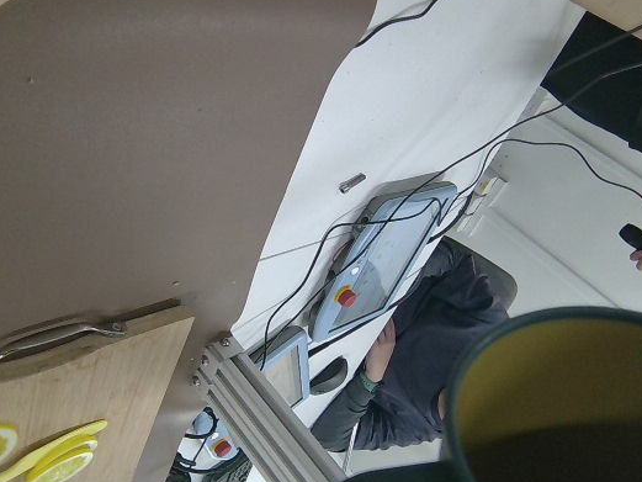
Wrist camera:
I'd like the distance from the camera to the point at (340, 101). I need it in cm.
Close to 62 cm.
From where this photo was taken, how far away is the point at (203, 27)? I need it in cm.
I'd say 31 cm.
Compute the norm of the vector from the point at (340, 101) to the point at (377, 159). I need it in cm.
approx 16 cm
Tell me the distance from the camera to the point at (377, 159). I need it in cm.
77 cm from the camera.
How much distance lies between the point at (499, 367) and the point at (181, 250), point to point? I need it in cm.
Just about 31 cm.
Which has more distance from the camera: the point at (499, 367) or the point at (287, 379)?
The point at (287, 379).
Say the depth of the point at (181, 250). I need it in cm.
42 cm, roughly.
